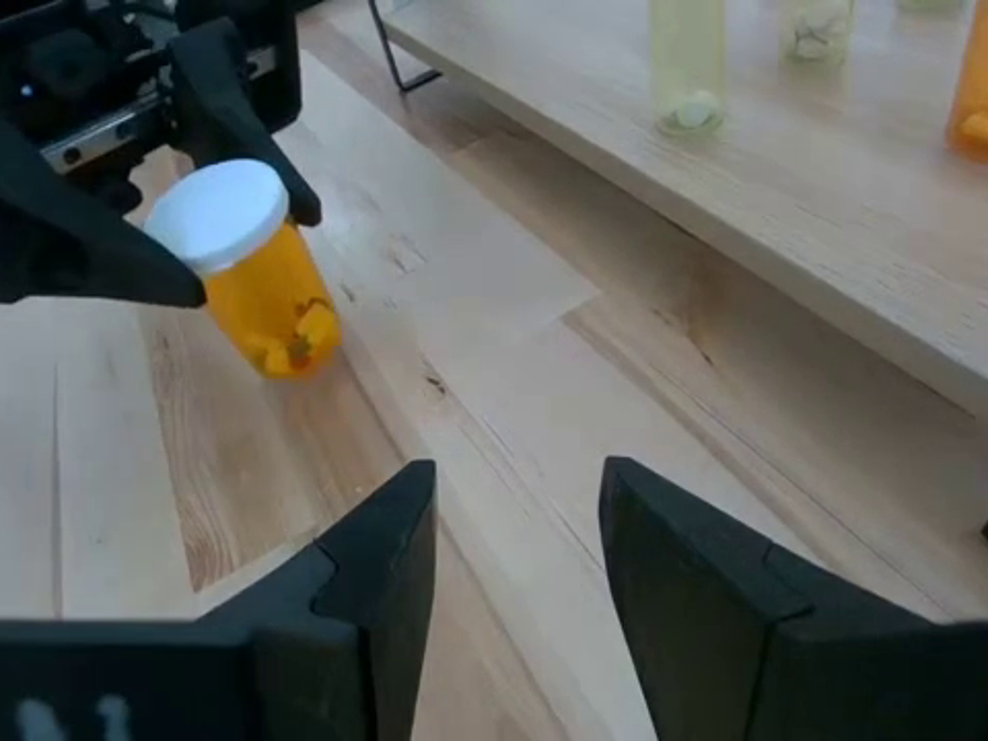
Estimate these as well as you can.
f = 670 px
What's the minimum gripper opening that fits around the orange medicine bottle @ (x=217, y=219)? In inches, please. Around 1.5in across.
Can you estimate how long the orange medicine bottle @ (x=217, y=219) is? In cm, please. 7.4cm, roughly.
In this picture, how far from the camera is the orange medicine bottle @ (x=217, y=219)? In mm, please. I'd say 198mm.
